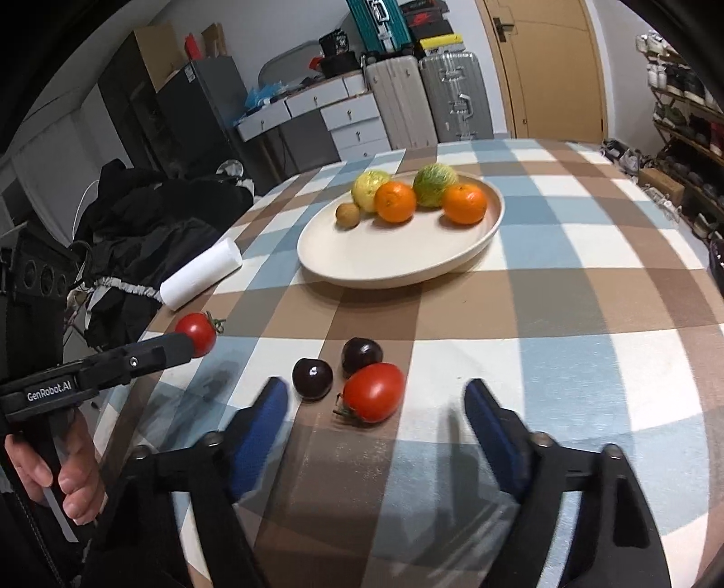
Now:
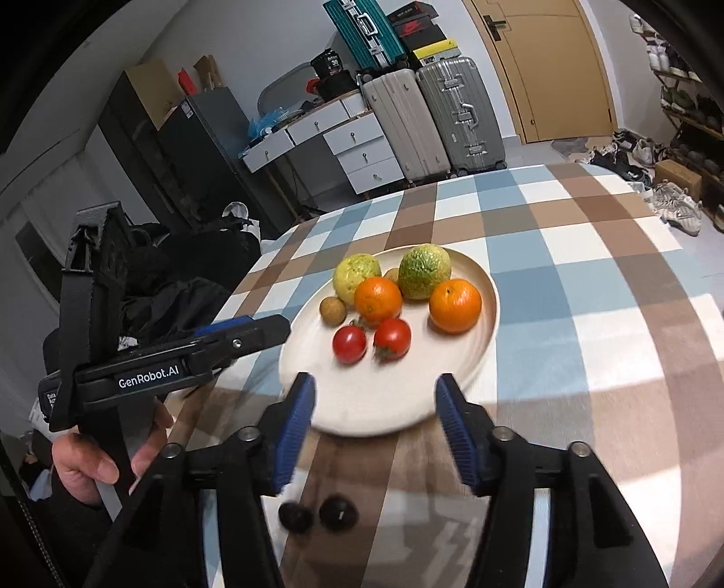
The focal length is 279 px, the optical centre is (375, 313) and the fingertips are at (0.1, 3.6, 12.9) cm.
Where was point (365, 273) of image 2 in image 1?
[384, 181]
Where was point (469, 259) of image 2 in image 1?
[474, 180]
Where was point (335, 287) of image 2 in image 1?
[354, 193]
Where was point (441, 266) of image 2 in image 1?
[452, 178]
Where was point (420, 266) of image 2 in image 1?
[434, 175]
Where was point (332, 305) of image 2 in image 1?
[350, 207]
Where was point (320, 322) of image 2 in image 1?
[334, 225]
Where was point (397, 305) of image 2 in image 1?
[412, 204]
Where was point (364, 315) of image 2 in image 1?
[380, 213]
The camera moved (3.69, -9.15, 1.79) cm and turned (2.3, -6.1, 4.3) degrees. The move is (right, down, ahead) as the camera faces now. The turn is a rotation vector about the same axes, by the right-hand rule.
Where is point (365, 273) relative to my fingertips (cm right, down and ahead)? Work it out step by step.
In image 1: (384, 181)
Lens distortion: too large to triangulate
Estimated depth ≈ 25.7 cm
Right of the camera = (x − centre x) × depth ÷ focal length = (365 − 375) × 25.7 ÷ 279 = -0.9 cm
Down from the camera = (y − centre y) × depth ÷ focal length = (273 − 313) × 25.7 ÷ 279 = -3.7 cm
Offset = (right, down, depth) − fingertips = (-0.9, -3.7, 25.7) − (0.1, 3.6, 12.9) = (-1.0, -7.3, 12.8) cm
Between the fingers? no
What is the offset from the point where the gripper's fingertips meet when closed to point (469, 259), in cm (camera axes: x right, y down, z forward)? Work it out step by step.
In image 1: (474, 180)
Lens distortion: too large to triangulate
Estimated depth ≈ 22.6 cm
Right of the camera ≈ 8.1 cm
Down from the camera ≈ -4.6 cm
Offset = (right, down, depth) − fingertips = (8.1, -4.6, 22.6) − (0.1, 3.6, 12.9) = (8.0, -8.2, 9.7) cm
Between the fingers? no
